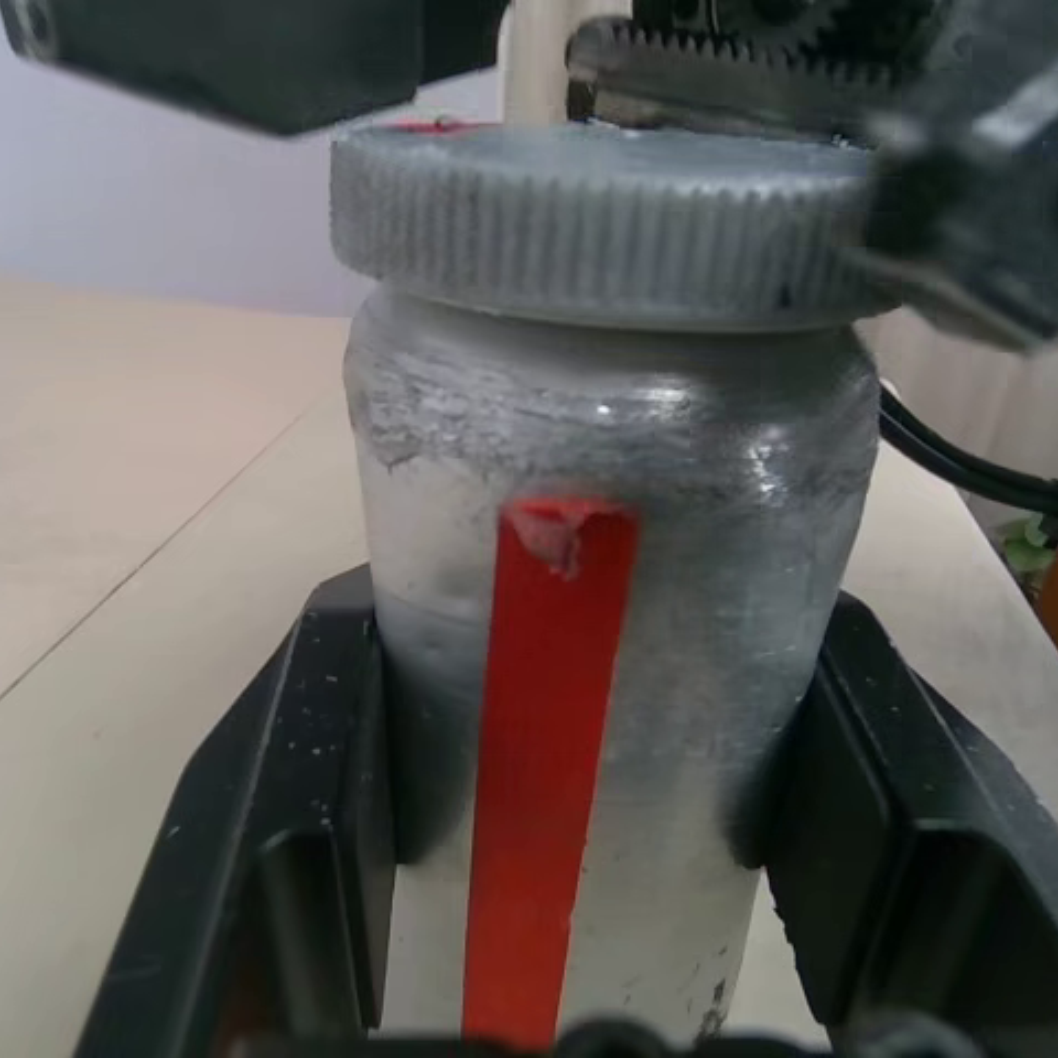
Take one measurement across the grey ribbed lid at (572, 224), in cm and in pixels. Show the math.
Actual span: about 3.3 cm
Edges: (332, 207), (833, 243)
Apparent span = sqrt((833 - 332)^2 + (243 - 207)^2) = 502 px
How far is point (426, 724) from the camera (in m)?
0.07
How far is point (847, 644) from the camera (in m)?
0.07
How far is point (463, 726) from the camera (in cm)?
6.9
